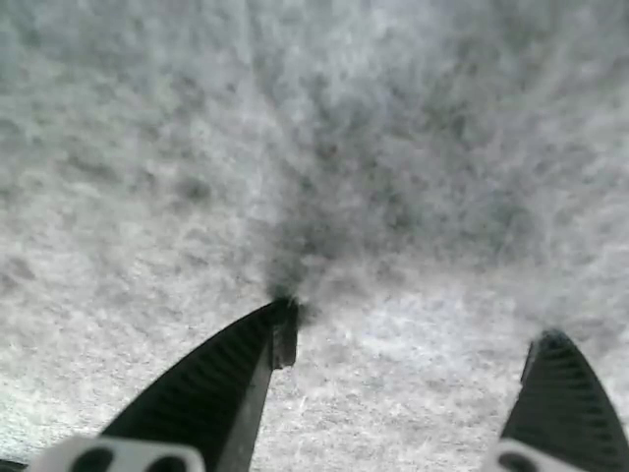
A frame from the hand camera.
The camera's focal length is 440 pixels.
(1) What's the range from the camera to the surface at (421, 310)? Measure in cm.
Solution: 10.1 centimeters
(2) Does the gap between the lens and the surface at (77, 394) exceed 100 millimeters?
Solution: Yes
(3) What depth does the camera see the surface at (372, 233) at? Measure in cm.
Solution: 8.6 centimeters
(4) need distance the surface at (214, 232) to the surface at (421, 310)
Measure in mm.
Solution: 49 millimeters
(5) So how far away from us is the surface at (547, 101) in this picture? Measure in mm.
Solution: 63 millimeters
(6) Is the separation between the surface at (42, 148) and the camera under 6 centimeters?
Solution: No
